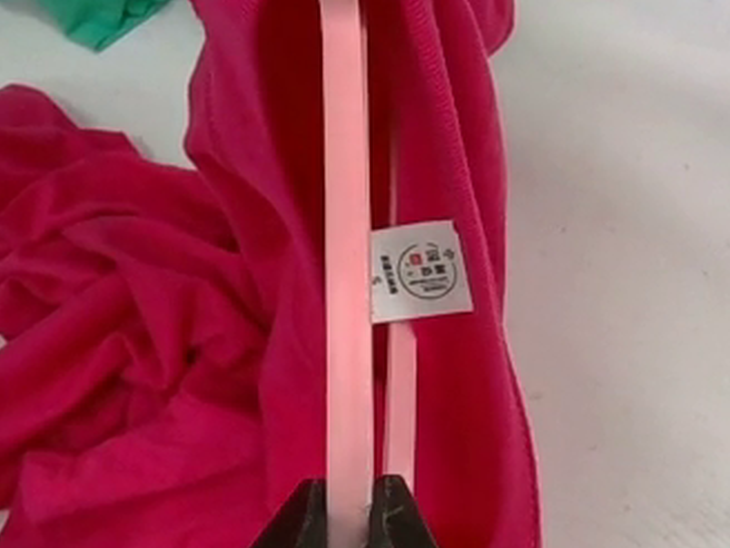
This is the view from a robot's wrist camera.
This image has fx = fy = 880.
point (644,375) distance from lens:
35.3 cm
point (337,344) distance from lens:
14.2 cm
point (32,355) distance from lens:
36.0 cm
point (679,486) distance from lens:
32.6 cm
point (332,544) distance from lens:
11.0 cm
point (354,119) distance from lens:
15.1 cm
